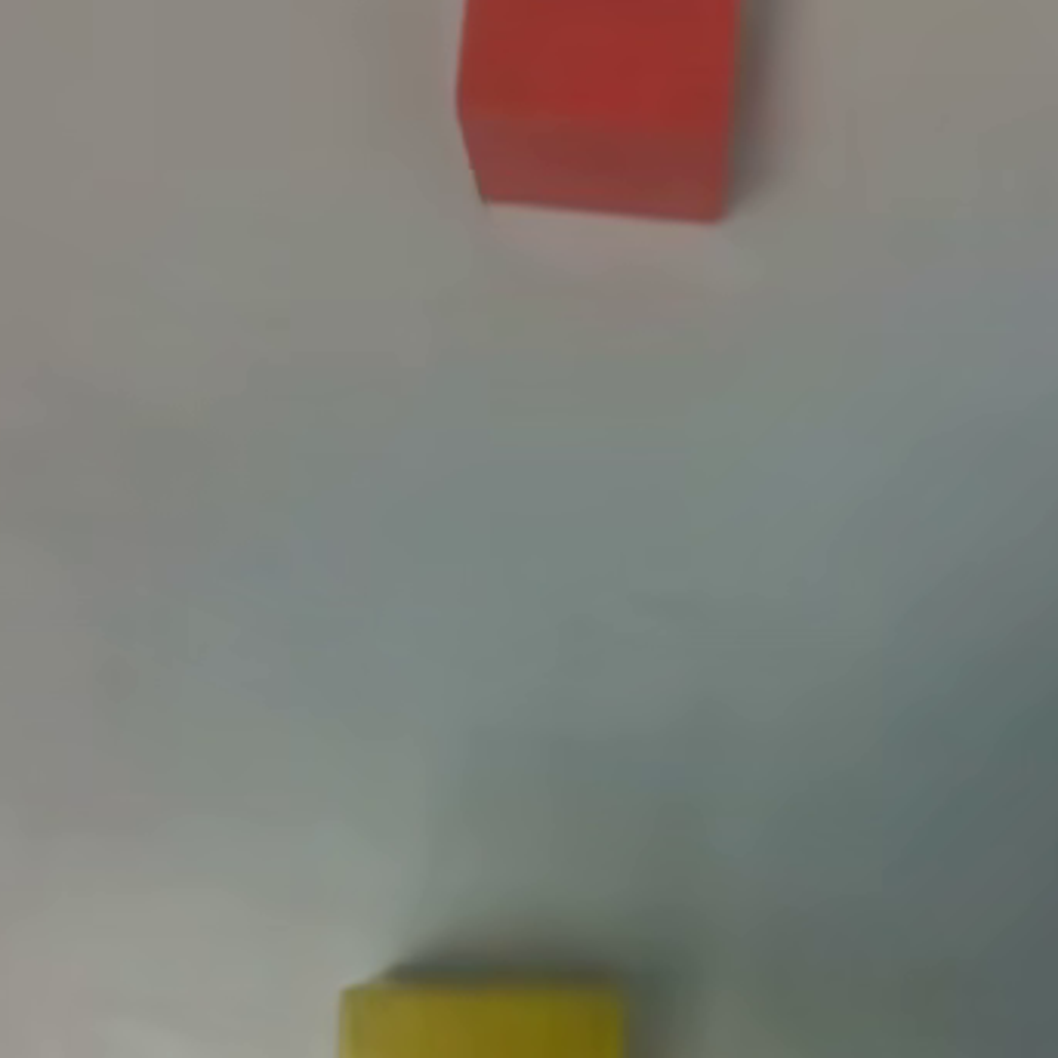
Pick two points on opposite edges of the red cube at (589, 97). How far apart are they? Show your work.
Real size: about 4.1 cm
Opposite edges: (458, 97), (738, 97)
Size in the image = 738 - 458 = 280 px
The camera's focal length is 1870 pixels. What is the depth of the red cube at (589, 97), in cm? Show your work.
Distance = focal length * real size / size in the image = 1870 * 4.1 / 280 = 27.4 cm
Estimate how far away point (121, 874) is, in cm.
30.4
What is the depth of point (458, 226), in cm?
31.8
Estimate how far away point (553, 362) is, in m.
0.316
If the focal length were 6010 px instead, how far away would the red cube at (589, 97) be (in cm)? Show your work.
Distance = focal length * real size / size in the image = 6010 * 4.1 / 280 = 88.0 cm
